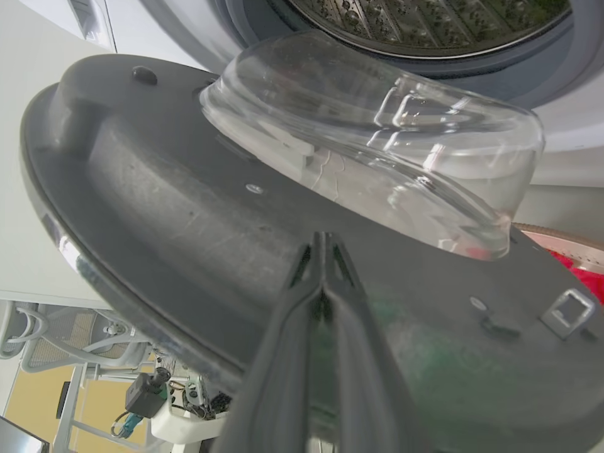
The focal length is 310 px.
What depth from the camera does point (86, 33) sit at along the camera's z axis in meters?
0.359

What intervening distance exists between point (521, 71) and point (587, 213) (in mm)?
366

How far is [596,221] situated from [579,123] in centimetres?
29.5

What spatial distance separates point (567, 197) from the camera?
53.0 cm

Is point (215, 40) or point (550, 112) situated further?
point (215, 40)

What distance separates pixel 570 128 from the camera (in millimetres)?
314

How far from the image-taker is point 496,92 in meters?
0.323

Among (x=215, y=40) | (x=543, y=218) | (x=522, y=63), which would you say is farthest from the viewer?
(x=543, y=218)

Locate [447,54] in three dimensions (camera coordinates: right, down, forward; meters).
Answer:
(0.200, -0.238, 0.411)

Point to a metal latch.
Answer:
(568, 311)

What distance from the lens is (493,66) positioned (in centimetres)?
34.0

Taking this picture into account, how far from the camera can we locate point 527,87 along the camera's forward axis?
285mm

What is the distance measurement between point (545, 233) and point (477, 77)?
0.251 m

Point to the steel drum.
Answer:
(420, 26)

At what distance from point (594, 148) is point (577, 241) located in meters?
0.149

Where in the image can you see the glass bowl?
(370, 138)

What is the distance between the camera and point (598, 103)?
0.855ft

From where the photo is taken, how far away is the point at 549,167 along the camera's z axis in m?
0.416

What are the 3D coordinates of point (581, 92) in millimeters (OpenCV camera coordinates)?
(250, -120, 257)
